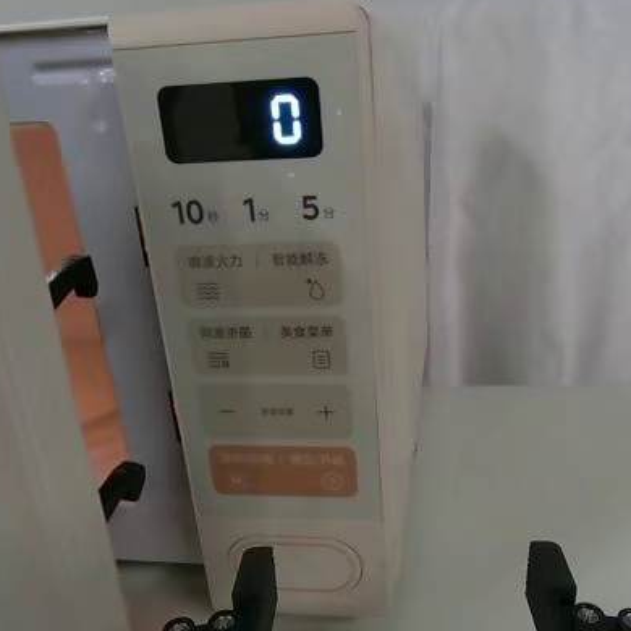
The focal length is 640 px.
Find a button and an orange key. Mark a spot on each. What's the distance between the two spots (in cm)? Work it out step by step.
Button: pixel (295, 568), depth ≈ 27.1 cm
Orange key: pixel (283, 471), depth ≈ 25.2 cm
Difference in the image plane ≈ 4.5 cm
Depth difference = 27.1 - 25.2 = 1.9 cm
Distance = sqrt(difference in the image plane^2 + depth difference^2) = sqrt(4.5^2 + 1.9^2) = 4.9 cm
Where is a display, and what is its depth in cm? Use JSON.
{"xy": [238, 118], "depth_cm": 20.3}
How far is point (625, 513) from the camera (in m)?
0.360
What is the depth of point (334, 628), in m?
0.292
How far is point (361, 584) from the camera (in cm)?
27.2
